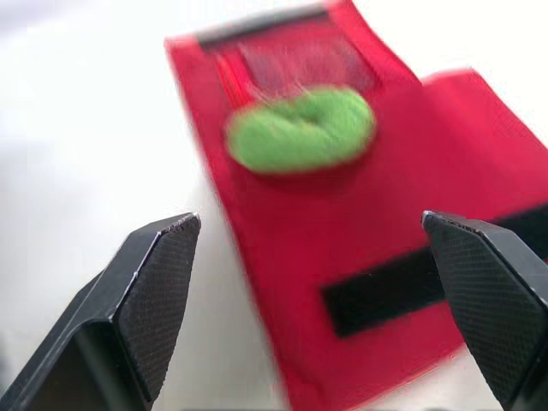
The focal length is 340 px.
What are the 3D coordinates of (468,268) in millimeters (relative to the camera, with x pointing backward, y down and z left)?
(-78, 15, -45)

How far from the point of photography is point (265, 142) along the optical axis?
153mm

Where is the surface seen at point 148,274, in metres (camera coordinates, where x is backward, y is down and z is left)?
(-0.067, 0.014, 0.026)

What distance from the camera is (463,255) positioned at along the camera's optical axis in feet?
0.262

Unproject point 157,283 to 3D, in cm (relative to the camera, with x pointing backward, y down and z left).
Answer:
(-7.0, 1.6, 2.5)

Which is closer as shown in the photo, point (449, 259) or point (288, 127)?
point (449, 259)

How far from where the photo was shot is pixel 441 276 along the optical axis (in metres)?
0.094

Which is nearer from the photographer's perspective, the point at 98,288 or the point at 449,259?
the point at 98,288

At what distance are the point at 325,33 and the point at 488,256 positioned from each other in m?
0.266

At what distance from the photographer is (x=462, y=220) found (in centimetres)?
8.7

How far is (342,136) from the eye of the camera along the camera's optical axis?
5.88 inches

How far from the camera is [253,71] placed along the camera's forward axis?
0.264 meters

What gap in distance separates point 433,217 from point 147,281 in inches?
3.17

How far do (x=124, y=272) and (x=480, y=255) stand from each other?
75 millimetres

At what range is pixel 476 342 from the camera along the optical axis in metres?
0.075

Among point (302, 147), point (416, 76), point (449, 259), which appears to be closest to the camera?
point (449, 259)

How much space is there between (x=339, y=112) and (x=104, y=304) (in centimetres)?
13.0

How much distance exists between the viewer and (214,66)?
27.2cm

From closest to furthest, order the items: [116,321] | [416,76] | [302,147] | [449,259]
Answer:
[116,321]
[449,259]
[302,147]
[416,76]

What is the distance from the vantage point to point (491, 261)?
0.226ft

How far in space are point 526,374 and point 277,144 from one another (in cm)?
11.8

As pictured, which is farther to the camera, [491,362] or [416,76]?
[416,76]
